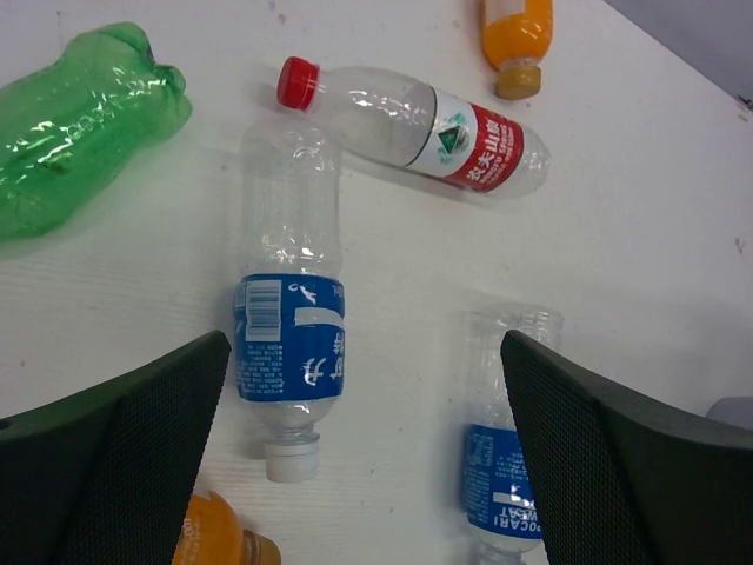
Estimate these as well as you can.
From the jaws, the blue-labelled bottle at (288, 294) is off to the left as seen in the photo.
Decreasing the gripper's distance from the green bottle at (79, 117) requires a lateral move to the left.
Moving the blue-labelled bottle at (288, 294) over to the orange bottle at (515, 32) requires a horizontal shift in the frame to the right.
The depth of the green bottle at (79, 117) relative to the orange bottle at (515, 32), from the camera's perspective: closer.
For the orange bottle at (515, 32) versus the green bottle at (79, 117) in the camera frame, the vertical direction is up.
